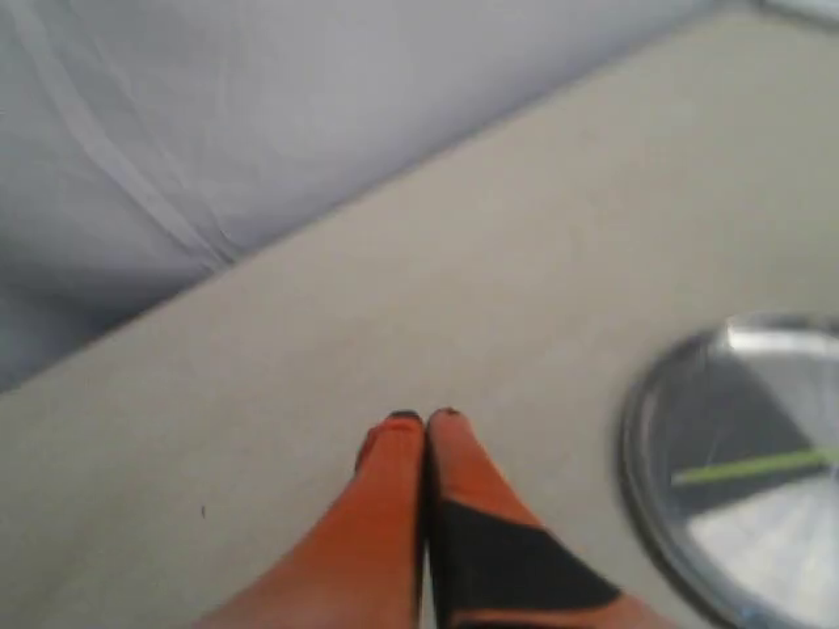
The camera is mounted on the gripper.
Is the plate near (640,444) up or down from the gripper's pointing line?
Down
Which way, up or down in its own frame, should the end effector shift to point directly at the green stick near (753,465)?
Down
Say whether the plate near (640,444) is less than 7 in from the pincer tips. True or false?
False
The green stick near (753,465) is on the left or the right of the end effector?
Right
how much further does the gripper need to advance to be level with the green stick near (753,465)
~26.0 cm
